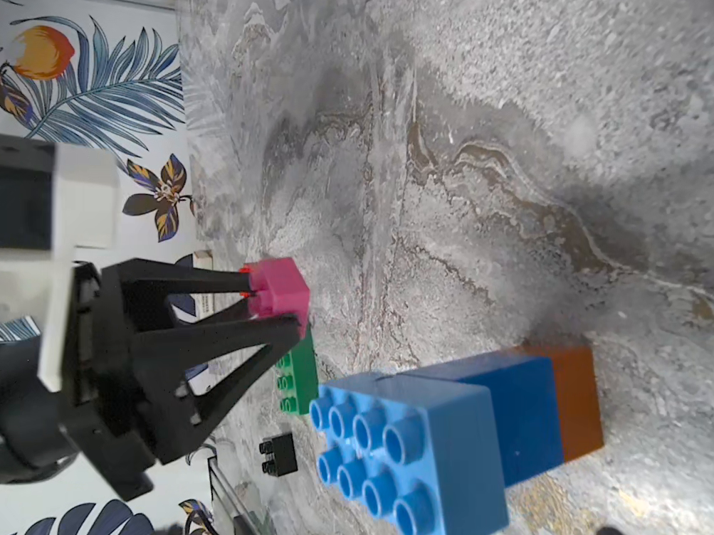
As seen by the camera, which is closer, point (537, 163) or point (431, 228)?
point (537, 163)

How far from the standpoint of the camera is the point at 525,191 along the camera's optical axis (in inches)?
6.87

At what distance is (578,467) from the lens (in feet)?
0.525

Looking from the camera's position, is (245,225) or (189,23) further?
(189,23)

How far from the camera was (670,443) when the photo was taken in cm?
13.1

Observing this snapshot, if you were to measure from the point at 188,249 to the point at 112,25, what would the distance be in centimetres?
34.5

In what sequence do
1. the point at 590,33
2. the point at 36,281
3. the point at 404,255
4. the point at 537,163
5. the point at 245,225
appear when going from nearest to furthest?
1. the point at 590,33
2. the point at 537,163
3. the point at 36,281
4. the point at 404,255
5. the point at 245,225

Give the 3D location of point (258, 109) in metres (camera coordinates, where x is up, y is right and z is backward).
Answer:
(0.134, -0.089, -0.451)

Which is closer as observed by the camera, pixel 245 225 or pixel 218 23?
pixel 245 225

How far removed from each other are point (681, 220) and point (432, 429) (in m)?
0.088

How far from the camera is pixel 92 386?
8.29 inches

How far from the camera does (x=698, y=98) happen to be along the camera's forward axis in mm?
121

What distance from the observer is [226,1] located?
516 millimetres

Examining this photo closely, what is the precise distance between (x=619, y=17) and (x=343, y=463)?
0.494 ft

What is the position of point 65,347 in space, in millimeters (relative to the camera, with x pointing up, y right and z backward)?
(-33, -125, -214)

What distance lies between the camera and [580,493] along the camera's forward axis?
0.524 ft

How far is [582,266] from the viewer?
6.07 inches

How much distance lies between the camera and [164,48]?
2.704ft

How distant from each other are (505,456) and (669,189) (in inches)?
3.28

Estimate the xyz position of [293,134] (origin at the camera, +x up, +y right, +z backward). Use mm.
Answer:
(94, -47, -376)

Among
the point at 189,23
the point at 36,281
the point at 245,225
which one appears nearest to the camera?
the point at 36,281

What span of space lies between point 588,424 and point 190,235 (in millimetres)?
761

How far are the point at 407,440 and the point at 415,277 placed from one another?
0.468ft
